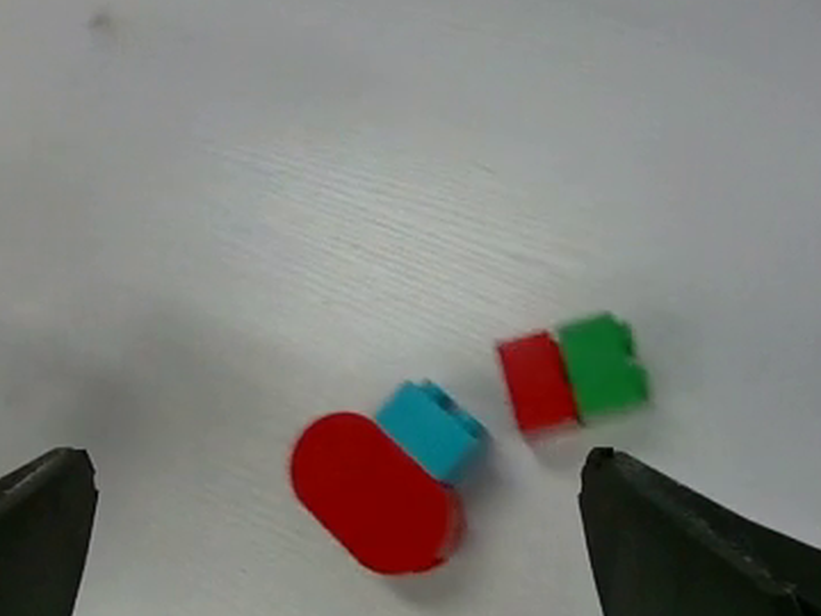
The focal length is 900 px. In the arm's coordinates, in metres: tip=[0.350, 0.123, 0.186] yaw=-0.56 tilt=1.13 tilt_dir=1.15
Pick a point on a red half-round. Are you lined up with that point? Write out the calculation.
Red half-round: at (397, 519)
Spot straight below the gripper: (488, 526)
Gap right in the picture ≈ -0.026 m
Gap up in the picture ≈ 0.002 m
Picture right, in the arm's axes = (cos(yaw), sin(yaw)) = (cos(-0.56), sin(-0.56)) = (0.847, -0.531)
Picture up, in the arm's axes = (-sin(yaw), cos(yaw)) = (0.531, 0.847)
Move = gap right × picture right + gap up × picture up = -0.026 × (0.847, -0.531) + 0.002 × (0.531, 0.847) = (-0.021, 0.015) m
Target = tip + move = (0.350, 0.123) + (-0.021, 0.015) = (0.329, 0.138) m
Distance to move = √((-0.021)² + 0.015²) = 0.026 m
Lined up (within 0.02 m)? 0.026 ≥ 0.02, so no
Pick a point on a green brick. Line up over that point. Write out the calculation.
Green brick: at (605, 375)
Spot straight below the gripper: (488, 526)
Gap right in the picture ≈ 0.043 m
Gap up in the picture ≈ 0.046 m
Picture right, in the arm's axes = (cos(yaw), sin(yaw)) = (cos(-0.56), sin(-0.56)) = (0.847, -0.531)
Picture up, in the arm's axes = (-sin(yaw), cos(yaw)) = (0.531, 0.847)
Move = gap right × picture right + gap up × picture up = 0.043 × (0.847, -0.531) + 0.046 × (0.531, 0.847) = (0.061, 0.016) m
Target = tip + move = (0.350, 0.123) + (0.061, 0.016) = (0.411, 0.139) m
Distance to move = √(0.061² + 0.016²) = 0.063 m
Lined up before moving (within 0.02 m)? 0.063 ≥ 0.02, so no
